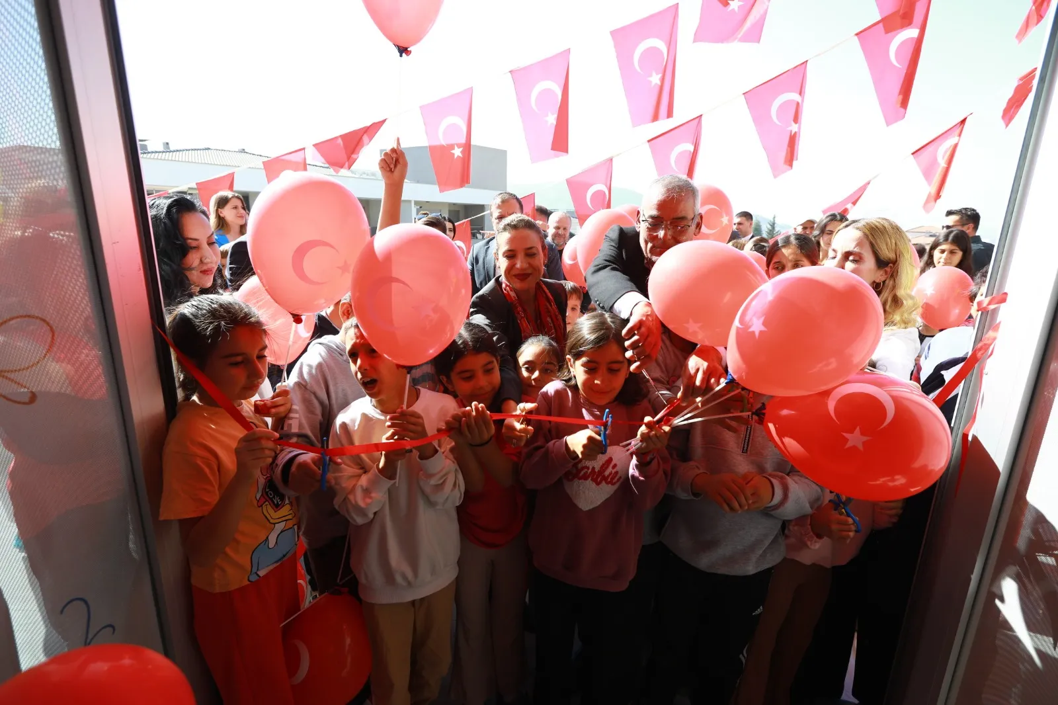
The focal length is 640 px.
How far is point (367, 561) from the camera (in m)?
1.387
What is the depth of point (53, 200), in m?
0.986
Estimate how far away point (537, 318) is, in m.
1.879
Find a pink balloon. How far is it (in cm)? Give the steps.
Pixel: (804, 332)
Opposite edges: (728, 366), (876, 299)
Size in pixels = √((876 - 728)² + (366 - 299)²) = 162 px
Physical size ≈ 27.6 cm
Distance from the camera = focal length · physical size / size in pixels = 640 · 27.6 / 162 = 109.0 cm
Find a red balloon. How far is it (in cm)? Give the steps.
Pixel: (863, 437)
Opposite edges: (764, 422), (950, 450)
Size in pixels = √((950 - 764)² + (450 - 422)²) = 188 px
Physical size ≈ 32.7 cm
Distance from the camera = focal length · physical size / size in pixels = 640 · 32.7 / 188 = 111.3 cm
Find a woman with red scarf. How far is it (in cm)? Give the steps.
Pixel: (521, 299)
Opposite edges: (516, 400), (523, 216)
Size in pixels = √((523 - 516)² + (400 - 216)²) = 184 px
Physical size ≈ 52.5 cm
Distance from the camera = focal length · physical size / size in pixels = 640 · 52.5 / 184 = 182.6 cm
